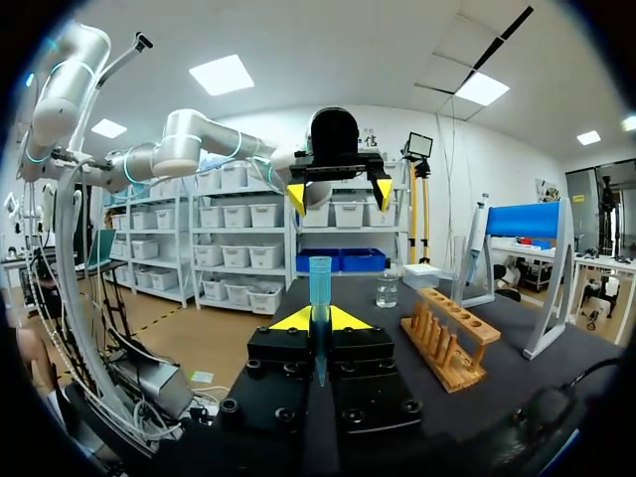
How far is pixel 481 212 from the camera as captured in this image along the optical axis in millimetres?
397

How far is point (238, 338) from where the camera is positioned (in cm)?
157.4

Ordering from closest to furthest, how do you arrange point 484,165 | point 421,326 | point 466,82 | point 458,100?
point 421,326, point 466,82, point 458,100, point 484,165

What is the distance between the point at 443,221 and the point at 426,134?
4.001 ft

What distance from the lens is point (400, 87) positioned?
1.966 m

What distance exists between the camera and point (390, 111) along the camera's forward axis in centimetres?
245.1

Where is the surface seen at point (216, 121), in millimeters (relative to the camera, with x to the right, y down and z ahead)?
(-1600, -1659, 2559)

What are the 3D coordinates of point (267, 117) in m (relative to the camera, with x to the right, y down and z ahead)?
(-0.749, -1.569, 2.521)

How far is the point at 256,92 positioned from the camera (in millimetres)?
2113

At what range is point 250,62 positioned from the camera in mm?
1520

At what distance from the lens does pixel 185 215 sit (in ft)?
7.719

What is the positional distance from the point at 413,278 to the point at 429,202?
2.153m

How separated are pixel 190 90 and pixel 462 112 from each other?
373.3 cm

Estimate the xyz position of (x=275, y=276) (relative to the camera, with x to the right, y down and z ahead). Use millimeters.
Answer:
(-537, 522, 2352)

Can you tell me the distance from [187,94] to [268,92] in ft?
3.574

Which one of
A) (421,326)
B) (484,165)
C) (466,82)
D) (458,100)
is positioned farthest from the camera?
(484,165)

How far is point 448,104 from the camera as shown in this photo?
2.104 meters

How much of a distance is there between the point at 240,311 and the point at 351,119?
2.366 m

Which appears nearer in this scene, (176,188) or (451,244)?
(176,188)

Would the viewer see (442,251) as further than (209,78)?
Yes

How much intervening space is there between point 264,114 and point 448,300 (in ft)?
9.835

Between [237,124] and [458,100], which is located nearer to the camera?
[458,100]

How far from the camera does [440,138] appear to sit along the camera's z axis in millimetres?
2424
